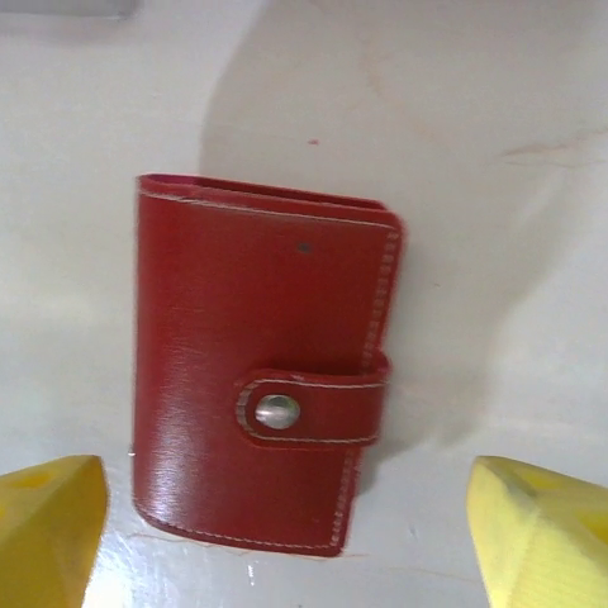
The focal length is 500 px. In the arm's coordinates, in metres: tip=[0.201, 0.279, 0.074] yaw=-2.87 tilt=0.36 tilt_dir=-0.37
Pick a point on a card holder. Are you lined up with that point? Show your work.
Card holder: at (259, 367)
Spot straight below the gripper: (328, 402)
Error right in the picture ~ -0.019 m
Error up in the picture ~ 0.007 m
Picture right, in the arm's axes = (cos(yaw), sin(yaw)) = (cos(-2.87), sin(-2.87)) = (-0.963, -0.268)
Picture up, in the arm's axes = (-sin(yaw), cos(yaw)) = (0.268, -0.963)
Move = error right * picture right + error up * picture up = -0.019 * (-0.963, -0.268) + 0.007 * (0.268, -0.963) = (0.020, -0.002) m
New position = tip + move = (0.201, 0.279) + (0.020, -0.002) = (0.221, 0.277) m
Distance to move = sqrt(0.020**2 + (-0.002)**2) = 0.02010 m
Lined up (within 0.02 m)? 0.02010 >= 0.02, so no
